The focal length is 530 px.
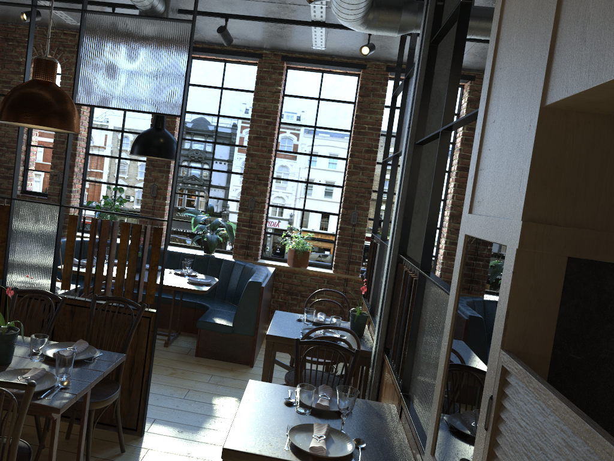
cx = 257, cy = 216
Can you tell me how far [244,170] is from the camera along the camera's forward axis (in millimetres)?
6318

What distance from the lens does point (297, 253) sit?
6.21 metres

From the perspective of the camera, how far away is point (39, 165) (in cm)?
678

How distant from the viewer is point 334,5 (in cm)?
342

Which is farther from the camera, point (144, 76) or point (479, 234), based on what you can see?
point (144, 76)

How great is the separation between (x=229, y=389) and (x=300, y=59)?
12.5ft

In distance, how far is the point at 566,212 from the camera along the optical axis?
1.30 meters

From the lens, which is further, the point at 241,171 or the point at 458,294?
the point at 241,171

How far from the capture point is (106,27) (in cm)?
338

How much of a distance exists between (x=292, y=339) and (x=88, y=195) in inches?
167

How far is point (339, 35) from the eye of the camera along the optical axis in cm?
533

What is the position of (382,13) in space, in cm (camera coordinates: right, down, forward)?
(85, -139, 361)

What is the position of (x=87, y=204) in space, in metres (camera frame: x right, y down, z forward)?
(-2.12, -0.15, 6.59)

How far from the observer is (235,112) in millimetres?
6595

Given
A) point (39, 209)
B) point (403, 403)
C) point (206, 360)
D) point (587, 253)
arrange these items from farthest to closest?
1. point (206, 360)
2. point (39, 209)
3. point (403, 403)
4. point (587, 253)

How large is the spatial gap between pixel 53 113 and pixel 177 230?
4461mm

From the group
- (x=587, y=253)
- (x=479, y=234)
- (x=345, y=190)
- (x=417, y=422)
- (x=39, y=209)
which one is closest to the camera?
(x=587, y=253)

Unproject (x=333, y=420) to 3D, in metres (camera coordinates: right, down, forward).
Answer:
(0.35, 0.91, 2.36)

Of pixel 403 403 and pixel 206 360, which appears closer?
pixel 403 403

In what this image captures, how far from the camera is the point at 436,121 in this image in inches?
123

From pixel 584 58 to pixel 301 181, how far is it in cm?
539

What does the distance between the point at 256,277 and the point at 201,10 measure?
265 cm

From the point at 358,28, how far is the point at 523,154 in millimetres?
2600
